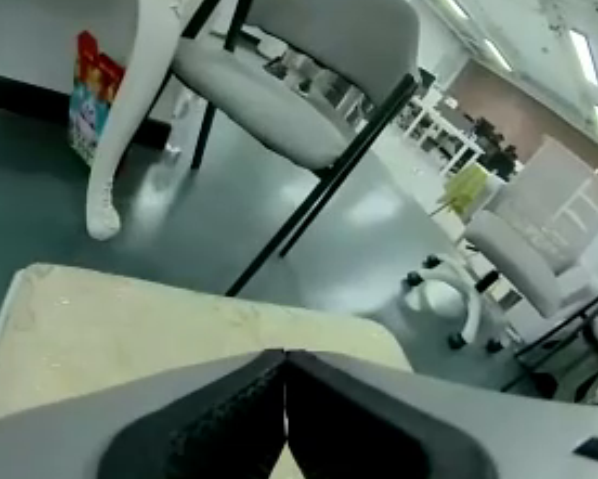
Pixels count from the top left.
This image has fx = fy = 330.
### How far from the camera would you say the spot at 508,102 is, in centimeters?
Close to 515.6 cm.

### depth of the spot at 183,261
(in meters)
It's about 0.799 m away.

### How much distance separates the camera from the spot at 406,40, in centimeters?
It's about 69.5 cm away.

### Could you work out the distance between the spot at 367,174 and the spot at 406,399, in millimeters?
Roughly 2185 mm.

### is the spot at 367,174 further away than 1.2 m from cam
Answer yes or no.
yes

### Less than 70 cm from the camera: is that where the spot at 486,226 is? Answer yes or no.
no

